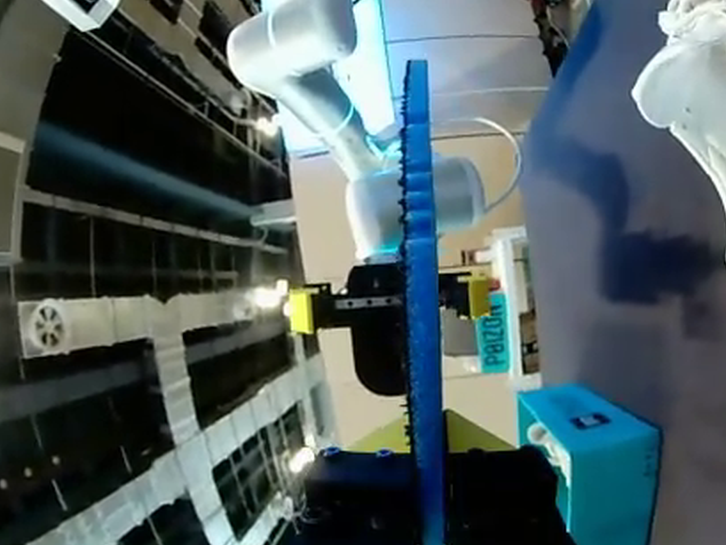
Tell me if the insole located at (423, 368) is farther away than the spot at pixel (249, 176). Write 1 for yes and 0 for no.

0

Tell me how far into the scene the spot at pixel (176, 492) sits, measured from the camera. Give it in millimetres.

Estimated at 3632mm.

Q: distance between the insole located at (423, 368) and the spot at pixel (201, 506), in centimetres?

539.5cm

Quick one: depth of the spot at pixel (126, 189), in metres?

It's roughly 3.678m from the lens.

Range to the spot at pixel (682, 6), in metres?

0.133m.

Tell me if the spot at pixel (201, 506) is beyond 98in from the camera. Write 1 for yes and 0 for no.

1

